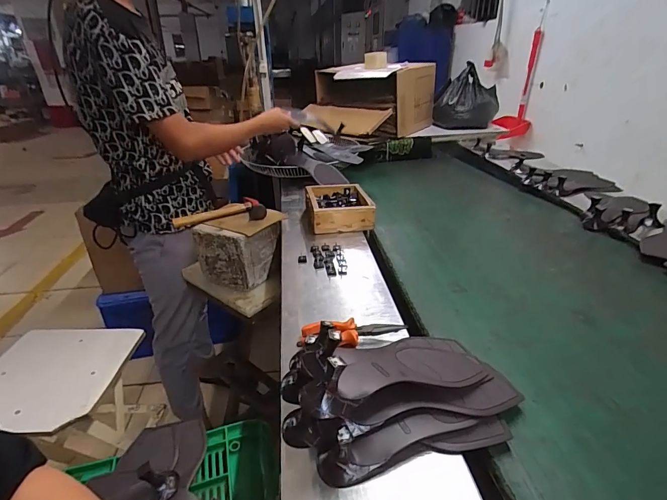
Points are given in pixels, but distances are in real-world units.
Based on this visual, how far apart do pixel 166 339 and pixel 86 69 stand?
0.741 meters

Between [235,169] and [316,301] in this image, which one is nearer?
[316,301]

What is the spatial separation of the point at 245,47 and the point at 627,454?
5.910 feet

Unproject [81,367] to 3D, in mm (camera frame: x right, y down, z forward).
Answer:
(-566, 265, 840)

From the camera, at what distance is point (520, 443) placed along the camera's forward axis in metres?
0.440

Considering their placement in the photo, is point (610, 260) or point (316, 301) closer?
point (316, 301)

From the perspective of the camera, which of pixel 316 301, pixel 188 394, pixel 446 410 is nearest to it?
pixel 446 410

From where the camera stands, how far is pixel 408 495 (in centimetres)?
38.1

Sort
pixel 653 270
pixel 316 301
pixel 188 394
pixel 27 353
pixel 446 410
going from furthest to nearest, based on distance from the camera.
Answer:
pixel 188 394 → pixel 27 353 → pixel 653 270 → pixel 316 301 → pixel 446 410

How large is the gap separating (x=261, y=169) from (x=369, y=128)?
0.527 m

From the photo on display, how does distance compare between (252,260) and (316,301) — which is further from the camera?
(252,260)

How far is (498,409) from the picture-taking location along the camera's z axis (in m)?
0.450

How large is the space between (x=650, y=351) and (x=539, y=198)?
635 mm

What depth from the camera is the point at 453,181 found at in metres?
1.412

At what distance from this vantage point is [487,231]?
3.024ft

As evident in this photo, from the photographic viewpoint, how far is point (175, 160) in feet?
3.137

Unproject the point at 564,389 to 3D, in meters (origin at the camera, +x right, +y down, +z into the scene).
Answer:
(0.312, 0.188, 0.507)

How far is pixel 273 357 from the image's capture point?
1142 mm

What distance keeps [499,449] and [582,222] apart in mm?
740

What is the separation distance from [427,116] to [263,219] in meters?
1.366

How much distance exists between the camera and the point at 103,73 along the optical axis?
31.03 inches

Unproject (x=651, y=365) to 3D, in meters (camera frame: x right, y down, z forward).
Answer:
(0.454, 0.165, 0.535)

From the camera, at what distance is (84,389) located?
792 millimetres
